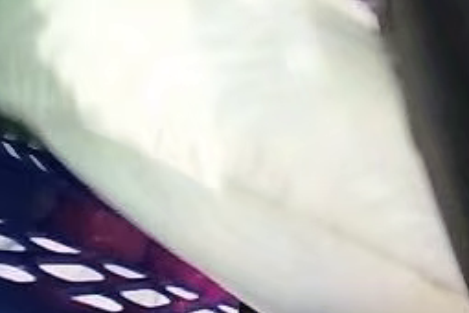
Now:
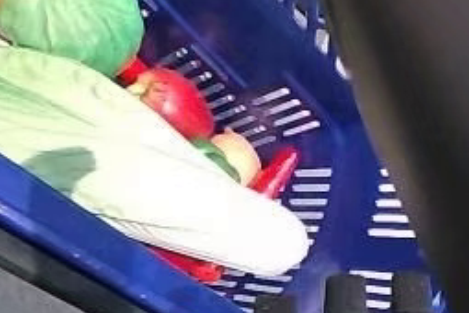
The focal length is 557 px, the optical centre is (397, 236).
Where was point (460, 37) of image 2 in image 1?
moved
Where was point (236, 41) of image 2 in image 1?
out of view
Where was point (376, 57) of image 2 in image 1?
on the gripper
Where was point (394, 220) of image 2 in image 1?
out of view
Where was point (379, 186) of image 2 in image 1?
out of view
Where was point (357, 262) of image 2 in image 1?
out of view
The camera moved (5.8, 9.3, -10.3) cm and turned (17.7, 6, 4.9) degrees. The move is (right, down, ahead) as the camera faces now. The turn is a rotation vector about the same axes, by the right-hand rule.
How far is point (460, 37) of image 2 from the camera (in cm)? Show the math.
Same point in image 1: it moved, so can't triangulate
Estimated depth ≈ 6.2 cm
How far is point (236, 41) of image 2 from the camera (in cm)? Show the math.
Same point in image 1: out of view, so can't triangulate
Estimated depth ≈ 48.0 cm
